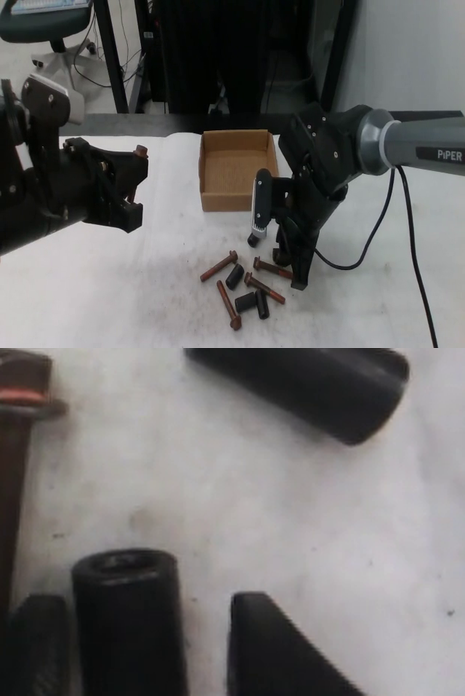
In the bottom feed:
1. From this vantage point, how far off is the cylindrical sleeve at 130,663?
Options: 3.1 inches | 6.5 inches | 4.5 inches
4.5 inches
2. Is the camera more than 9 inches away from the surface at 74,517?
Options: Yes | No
No
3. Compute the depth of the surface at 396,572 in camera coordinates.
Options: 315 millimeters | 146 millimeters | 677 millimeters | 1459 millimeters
146 millimeters
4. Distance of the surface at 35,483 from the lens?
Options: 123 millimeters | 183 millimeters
123 millimeters
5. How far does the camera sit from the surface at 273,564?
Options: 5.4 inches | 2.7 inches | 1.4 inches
5.4 inches
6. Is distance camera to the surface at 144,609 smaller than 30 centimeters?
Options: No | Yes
Yes
